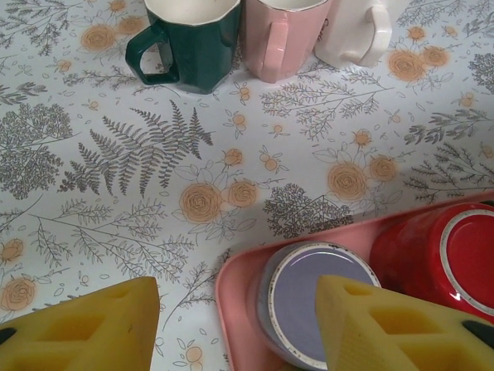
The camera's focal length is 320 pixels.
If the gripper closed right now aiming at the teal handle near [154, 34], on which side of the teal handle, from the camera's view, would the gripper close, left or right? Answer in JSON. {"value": "right"}
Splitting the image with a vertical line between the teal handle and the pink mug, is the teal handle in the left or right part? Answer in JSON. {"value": "left"}
